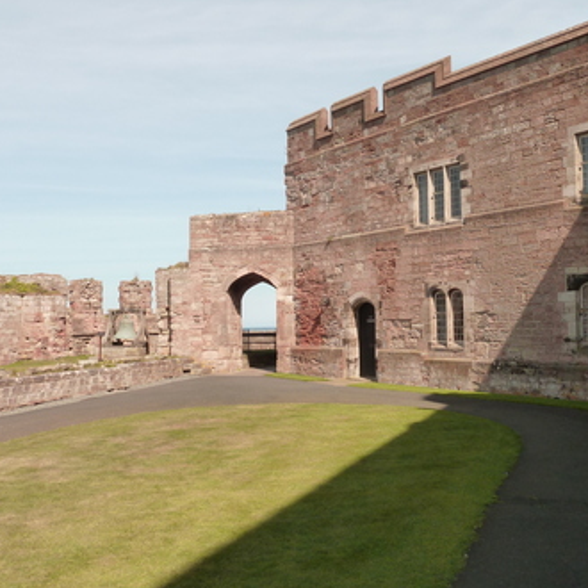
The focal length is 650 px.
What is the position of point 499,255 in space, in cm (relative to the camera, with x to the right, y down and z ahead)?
(555, -103, 1727)

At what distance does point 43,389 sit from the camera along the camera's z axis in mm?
16628

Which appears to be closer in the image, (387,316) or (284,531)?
(284,531)

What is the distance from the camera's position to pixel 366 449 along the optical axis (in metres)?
9.71

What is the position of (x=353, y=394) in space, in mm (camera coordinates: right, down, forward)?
(1616, 2693, 17424)

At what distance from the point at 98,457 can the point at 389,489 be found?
15.2ft

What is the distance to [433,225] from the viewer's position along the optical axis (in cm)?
1939

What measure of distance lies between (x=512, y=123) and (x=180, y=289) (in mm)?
14691

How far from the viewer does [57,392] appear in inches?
675

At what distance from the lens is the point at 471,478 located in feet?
25.8

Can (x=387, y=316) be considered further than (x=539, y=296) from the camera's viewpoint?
Yes

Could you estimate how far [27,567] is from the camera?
5.68m

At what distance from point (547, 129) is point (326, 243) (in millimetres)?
9354

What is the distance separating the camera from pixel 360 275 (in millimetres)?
22008

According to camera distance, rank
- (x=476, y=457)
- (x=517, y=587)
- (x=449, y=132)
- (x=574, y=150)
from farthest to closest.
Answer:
1. (x=449, y=132)
2. (x=574, y=150)
3. (x=476, y=457)
4. (x=517, y=587)

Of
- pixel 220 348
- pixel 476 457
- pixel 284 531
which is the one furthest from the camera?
pixel 220 348

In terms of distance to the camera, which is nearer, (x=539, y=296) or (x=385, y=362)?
(x=539, y=296)

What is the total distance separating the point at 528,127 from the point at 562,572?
45.1 feet

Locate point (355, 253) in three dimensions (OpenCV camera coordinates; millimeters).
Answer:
(2123, -1371, 22240)

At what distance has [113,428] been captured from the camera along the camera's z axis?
484 inches

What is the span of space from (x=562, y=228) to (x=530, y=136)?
8.69 ft

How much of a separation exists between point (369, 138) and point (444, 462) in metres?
15.0

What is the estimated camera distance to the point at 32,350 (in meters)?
25.3
